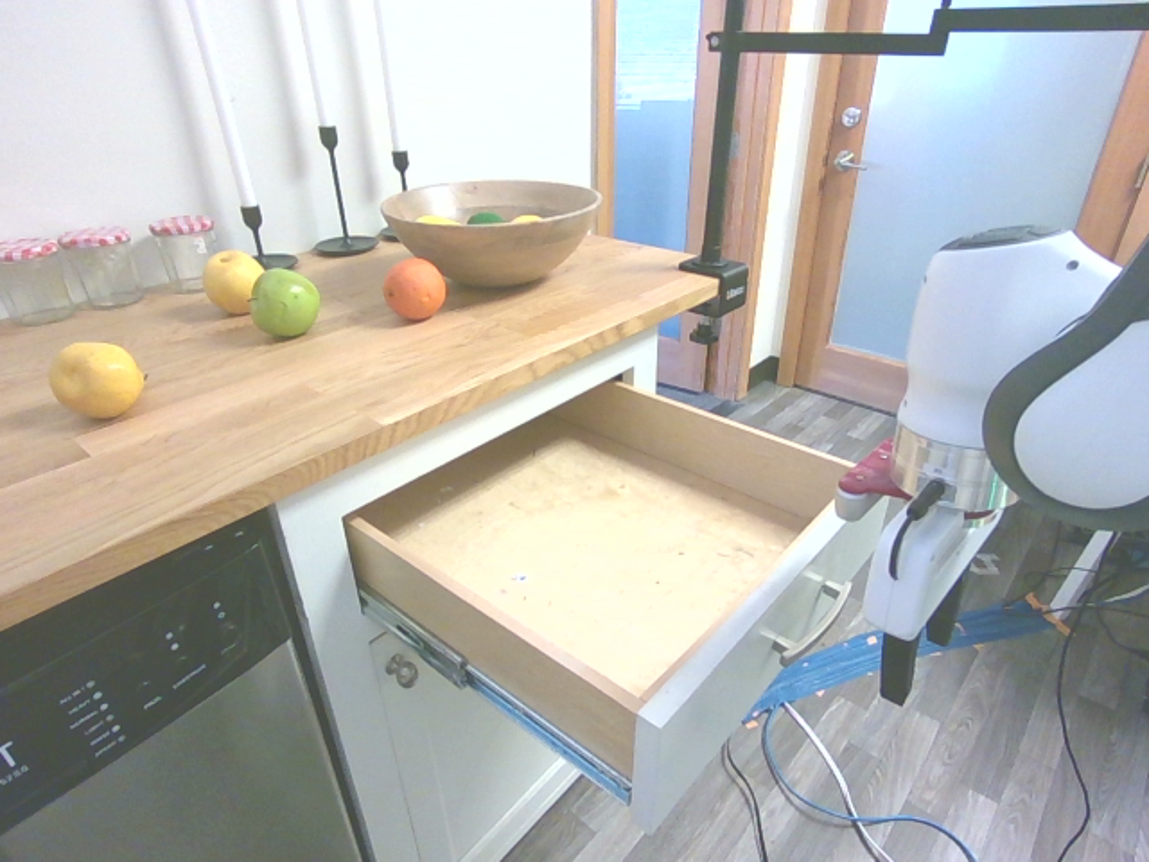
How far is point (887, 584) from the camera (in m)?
0.46
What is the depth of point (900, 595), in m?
0.45
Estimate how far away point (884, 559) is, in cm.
45.7
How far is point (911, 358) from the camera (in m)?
0.47
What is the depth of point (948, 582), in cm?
49.1
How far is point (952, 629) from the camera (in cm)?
58.4
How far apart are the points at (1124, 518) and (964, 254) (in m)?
0.18
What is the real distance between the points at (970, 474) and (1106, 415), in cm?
14.3
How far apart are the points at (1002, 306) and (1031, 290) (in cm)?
1.7
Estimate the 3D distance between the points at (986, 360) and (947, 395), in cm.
3.3
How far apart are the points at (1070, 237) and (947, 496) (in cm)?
17.1
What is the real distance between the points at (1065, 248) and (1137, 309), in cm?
11.2
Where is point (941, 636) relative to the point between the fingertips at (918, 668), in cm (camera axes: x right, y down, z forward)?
2.9, -2.0, 2.0
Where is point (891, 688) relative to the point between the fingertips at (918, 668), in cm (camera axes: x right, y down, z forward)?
-3.7, 0.3, -3.5
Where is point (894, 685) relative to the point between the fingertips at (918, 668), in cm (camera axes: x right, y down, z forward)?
-3.7, -0.1, -3.9
